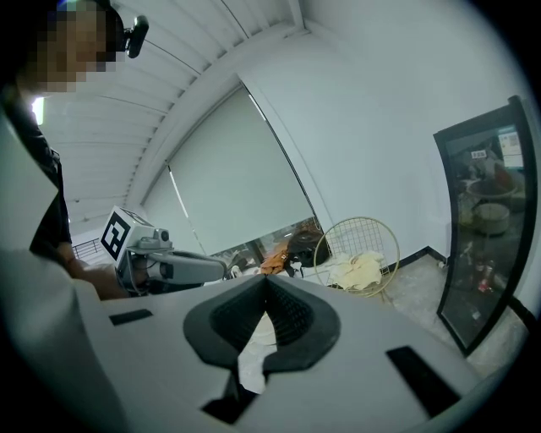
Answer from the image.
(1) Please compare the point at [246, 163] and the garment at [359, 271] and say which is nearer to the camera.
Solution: Pretty sure it's the garment at [359, 271].
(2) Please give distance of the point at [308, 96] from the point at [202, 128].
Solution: Around 1.42 m.
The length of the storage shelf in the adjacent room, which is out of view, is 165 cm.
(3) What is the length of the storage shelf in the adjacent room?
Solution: The storage shelf in the adjacent room is 165 cm long.
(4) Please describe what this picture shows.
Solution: A wide-angle view from a gripper shows its dark jaws over a white surface, with a person holding a marker-bearing device at the left and a white-walled room containing piled fabrics, a round gold wire object and a dark-framed glass-fronted cabinet.
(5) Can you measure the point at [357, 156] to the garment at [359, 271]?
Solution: The distance is about 0.85 m.
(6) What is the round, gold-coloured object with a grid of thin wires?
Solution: A wire basket or chair
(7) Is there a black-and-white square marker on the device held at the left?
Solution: Yes, there is.
